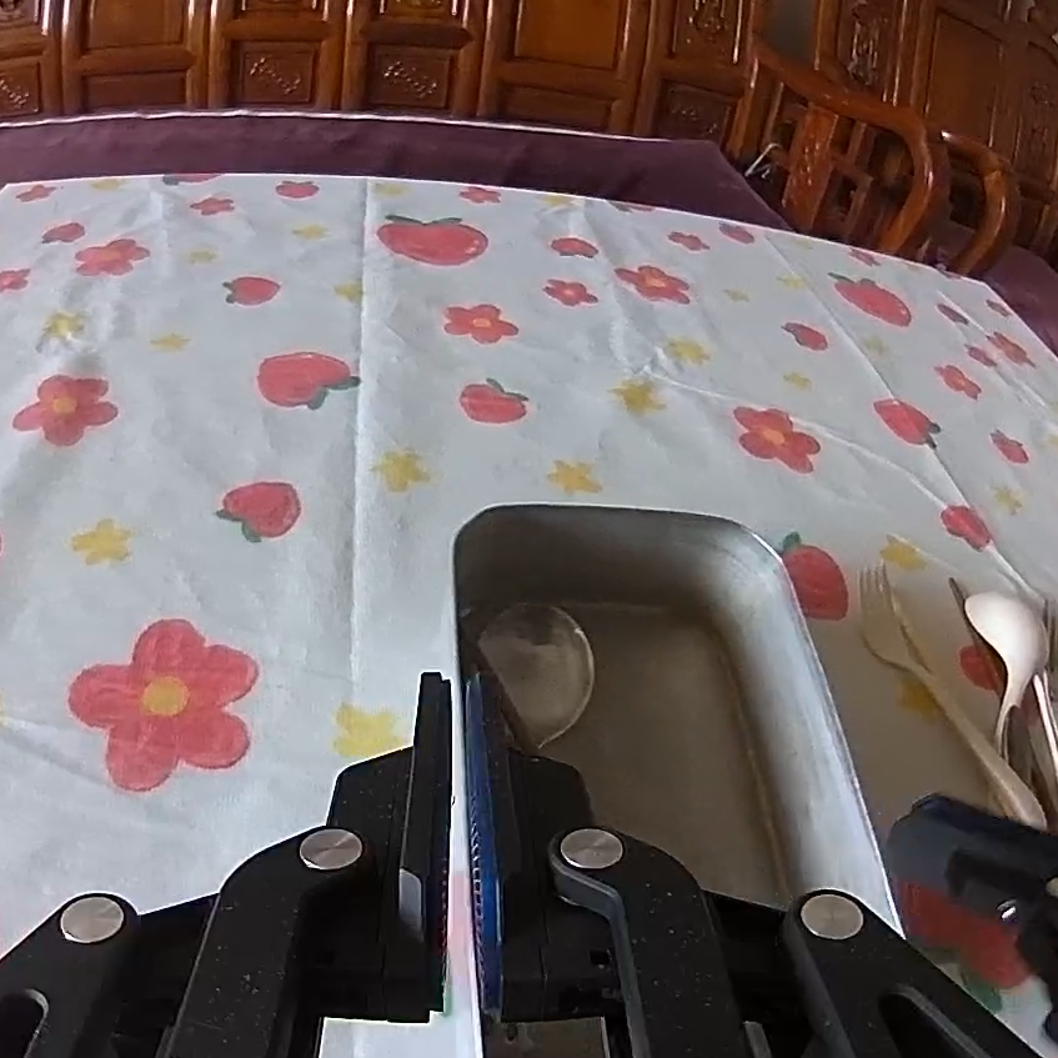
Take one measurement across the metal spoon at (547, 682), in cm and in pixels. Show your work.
Physical size ≈ 5.0 cm
Edges: (517, 603), (567, 732)
Size in the image = √((567 - 517)² + (732 - 603)²) = 138 px
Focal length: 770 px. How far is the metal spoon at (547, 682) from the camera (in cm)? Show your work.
Distance from the camera = focal length · physical size / size in the image = 770 · 5.0 / 138 = 27.9 cm
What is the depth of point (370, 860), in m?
0.079
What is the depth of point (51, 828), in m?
0.211
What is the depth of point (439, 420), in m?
0.381
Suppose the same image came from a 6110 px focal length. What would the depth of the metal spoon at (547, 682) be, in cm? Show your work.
Distance from the camera = focal length · physical size / size in the image = 6110 · 5.0 / 138 = 221.4 cm
